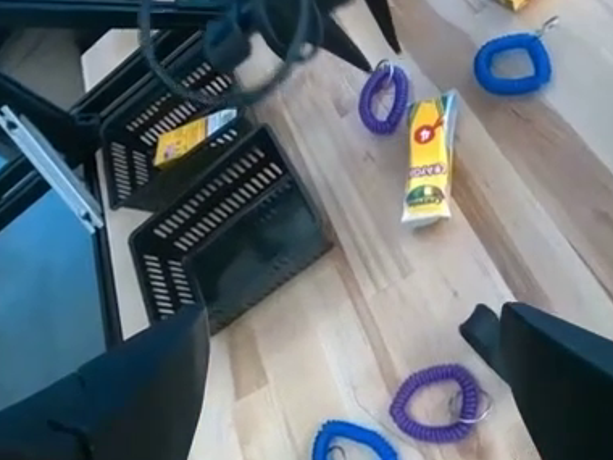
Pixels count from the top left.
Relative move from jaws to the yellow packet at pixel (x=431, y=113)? right: 7.1cm, then up: 0.5cm, then forward: 28.1cm
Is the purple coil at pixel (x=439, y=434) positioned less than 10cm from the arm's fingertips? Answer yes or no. no
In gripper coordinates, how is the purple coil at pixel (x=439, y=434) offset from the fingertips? right: 6.2cm, then down: 16.4cm, then forward: 15.1cm
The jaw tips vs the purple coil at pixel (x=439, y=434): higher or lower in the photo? higher
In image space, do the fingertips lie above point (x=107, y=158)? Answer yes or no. no
